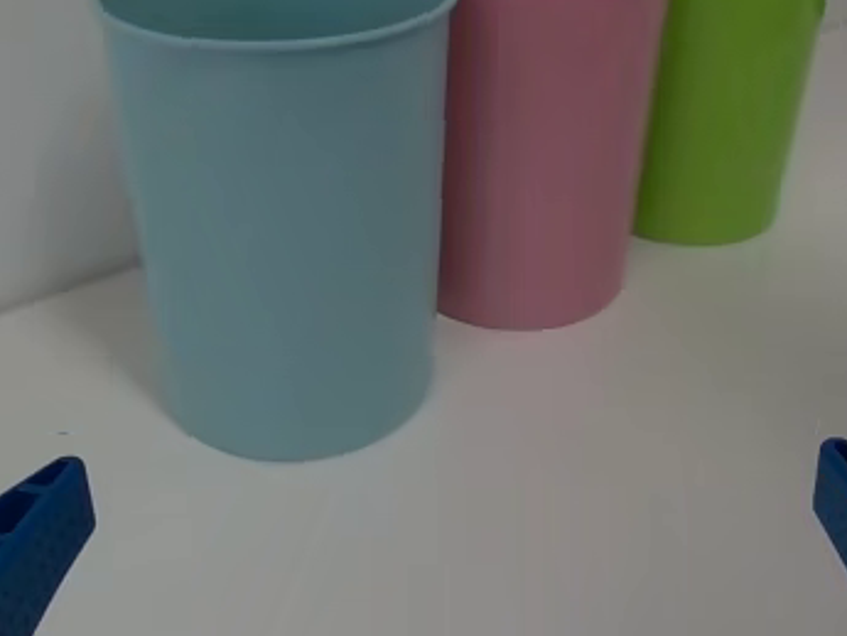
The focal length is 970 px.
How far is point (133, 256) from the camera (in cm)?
62.8
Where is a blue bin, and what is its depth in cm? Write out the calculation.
Pixel: (283, 200)
Endpoints: (131, 201), (440, 201)
Span in pixels = 440 - 131 = 309 px
True span ~ 14.2 cm
Depth = focal length * true span / span in pixels = 970 * 14.2 / 309 = 44.6 cm
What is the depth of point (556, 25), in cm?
48.1
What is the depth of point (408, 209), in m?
0.447
